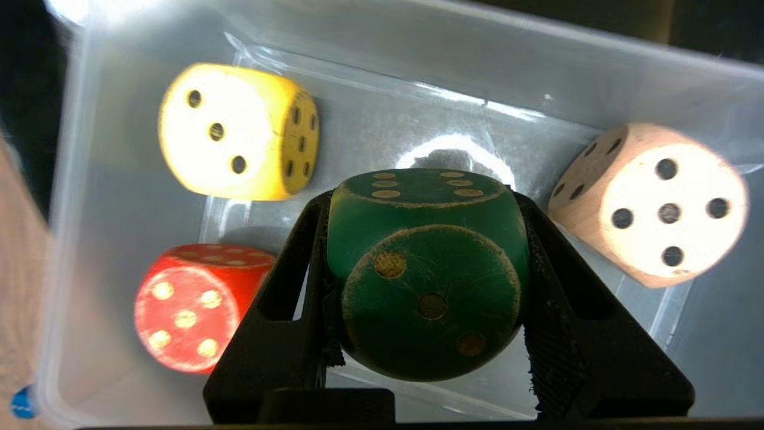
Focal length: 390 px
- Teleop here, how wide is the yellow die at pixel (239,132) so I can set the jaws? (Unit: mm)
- 67 millimetres or so.
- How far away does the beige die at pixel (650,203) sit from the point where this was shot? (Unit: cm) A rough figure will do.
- About 13 centimetres from the camera.
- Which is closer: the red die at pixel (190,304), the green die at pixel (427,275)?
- The green die, it seems.
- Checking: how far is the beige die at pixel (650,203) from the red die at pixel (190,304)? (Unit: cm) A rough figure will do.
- It's about 18 centimetres.
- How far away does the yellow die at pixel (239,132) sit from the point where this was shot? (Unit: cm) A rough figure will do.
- Its depth is about 15 centimetres.
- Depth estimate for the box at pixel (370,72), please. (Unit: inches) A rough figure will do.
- Estimated at 7 inches.
